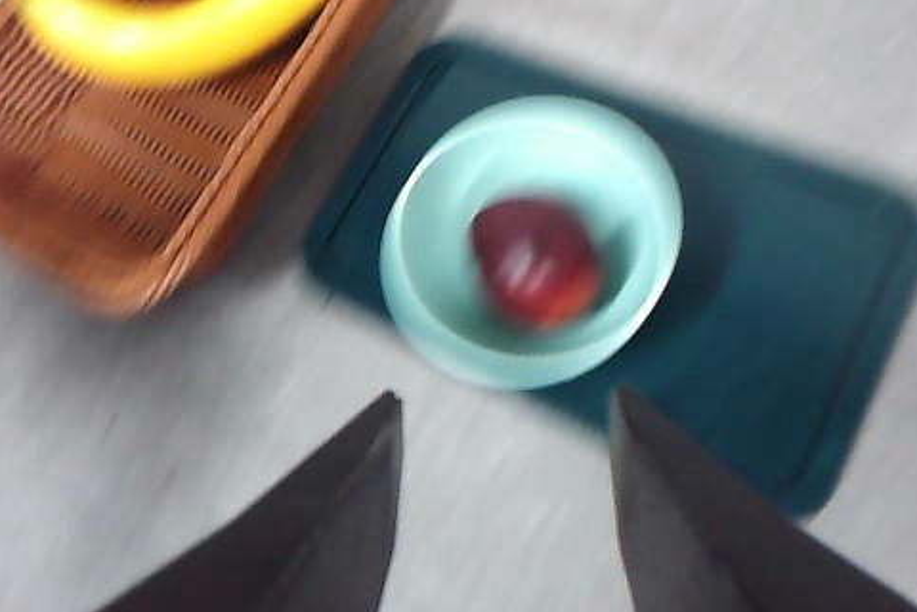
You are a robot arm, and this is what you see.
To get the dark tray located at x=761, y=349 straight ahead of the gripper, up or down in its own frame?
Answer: down
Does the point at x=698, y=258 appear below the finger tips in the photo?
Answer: no
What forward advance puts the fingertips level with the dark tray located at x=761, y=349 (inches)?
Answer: 8.7
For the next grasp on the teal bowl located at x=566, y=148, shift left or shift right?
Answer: right
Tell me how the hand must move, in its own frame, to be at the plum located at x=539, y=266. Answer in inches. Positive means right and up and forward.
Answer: [0.6, -2.9, 8.3]
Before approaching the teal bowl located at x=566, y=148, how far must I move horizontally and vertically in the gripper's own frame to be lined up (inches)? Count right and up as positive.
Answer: [1.1, -1.6]
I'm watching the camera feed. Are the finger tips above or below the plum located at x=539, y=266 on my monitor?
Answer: below
